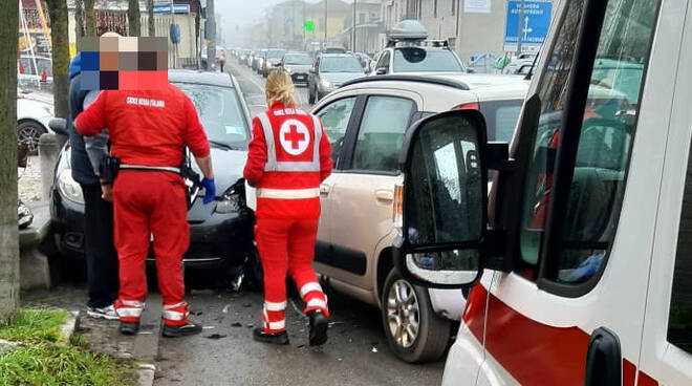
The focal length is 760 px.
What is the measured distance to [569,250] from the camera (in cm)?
169

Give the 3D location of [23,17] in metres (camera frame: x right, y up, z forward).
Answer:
(-10.92, 5.95, 25.89)

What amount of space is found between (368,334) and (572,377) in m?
4.02

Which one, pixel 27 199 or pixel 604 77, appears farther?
pixel 27 199

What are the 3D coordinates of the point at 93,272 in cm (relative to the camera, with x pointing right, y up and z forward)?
(-175, -55, 532)

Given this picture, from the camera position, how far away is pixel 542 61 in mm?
1914

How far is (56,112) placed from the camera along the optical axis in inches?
359

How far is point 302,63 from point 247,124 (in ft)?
109

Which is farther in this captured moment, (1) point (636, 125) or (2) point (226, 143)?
(2) point (226, 143)

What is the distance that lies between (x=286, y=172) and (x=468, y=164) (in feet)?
10.0

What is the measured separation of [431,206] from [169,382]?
313 cm

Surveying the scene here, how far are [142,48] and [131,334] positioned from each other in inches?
74.1

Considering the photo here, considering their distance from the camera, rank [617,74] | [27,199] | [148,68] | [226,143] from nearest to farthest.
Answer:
[617,74] < [148,68] < [226,143] < [27,199]

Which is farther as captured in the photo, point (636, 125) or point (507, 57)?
point (507, 57)

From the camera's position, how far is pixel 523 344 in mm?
1768

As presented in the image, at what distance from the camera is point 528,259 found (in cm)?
183

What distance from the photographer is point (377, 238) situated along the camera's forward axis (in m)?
4.89

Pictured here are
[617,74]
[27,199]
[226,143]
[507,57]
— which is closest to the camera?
[617,74]

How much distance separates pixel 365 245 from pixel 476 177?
3.24 m

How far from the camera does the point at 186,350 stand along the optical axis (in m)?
5.03

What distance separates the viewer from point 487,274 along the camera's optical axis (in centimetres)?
208

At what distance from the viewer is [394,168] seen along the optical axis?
197 inches

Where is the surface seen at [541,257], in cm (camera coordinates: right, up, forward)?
(45, -15, 176)
